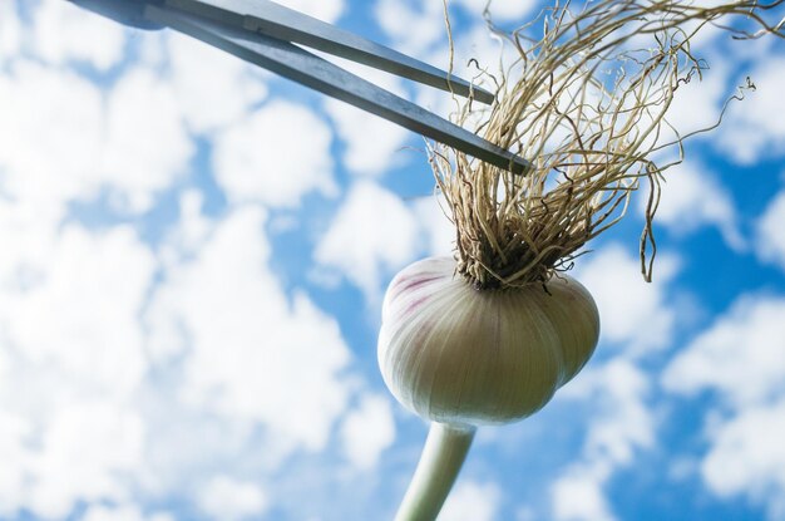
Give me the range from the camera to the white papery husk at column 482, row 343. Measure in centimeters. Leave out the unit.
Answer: 37.8
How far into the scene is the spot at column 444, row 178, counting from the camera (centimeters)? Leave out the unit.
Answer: 40.1
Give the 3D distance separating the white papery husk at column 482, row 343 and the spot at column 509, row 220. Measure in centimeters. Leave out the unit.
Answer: 3.3
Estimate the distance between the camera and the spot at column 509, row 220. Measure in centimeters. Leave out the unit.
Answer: 38.8
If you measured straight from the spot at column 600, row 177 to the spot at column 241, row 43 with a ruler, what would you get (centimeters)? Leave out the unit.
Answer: 10.0
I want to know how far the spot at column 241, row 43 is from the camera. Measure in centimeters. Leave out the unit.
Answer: 34.7
